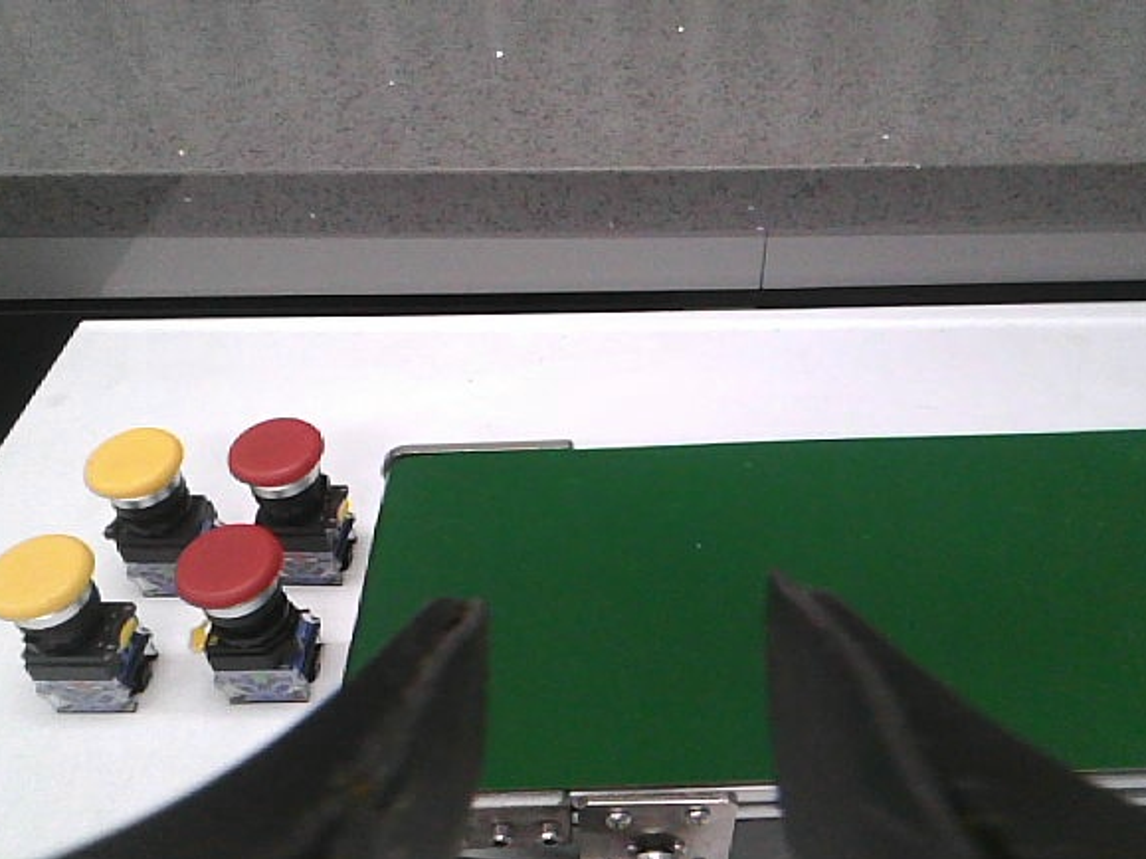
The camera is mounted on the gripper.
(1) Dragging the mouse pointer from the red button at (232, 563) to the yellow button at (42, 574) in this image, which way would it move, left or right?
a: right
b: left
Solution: b
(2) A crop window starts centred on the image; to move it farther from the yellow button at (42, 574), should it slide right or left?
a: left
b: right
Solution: b
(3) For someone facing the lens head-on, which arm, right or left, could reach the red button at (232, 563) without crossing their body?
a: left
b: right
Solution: b
